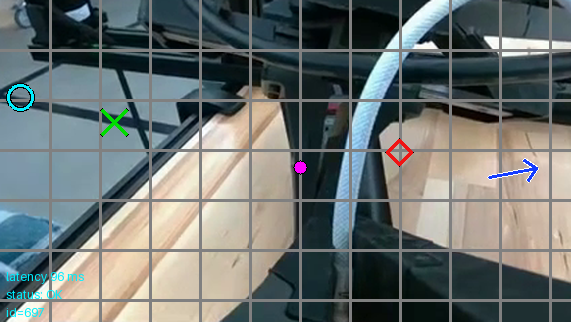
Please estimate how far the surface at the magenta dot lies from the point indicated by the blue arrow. 19.1 cm
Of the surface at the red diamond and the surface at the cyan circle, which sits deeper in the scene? the surface at the cyan circle
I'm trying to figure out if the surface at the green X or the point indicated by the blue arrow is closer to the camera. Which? the point indicated by the blue arrow
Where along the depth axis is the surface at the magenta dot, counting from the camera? 19.7 cm
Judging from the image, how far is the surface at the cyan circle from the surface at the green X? 63.2 cm
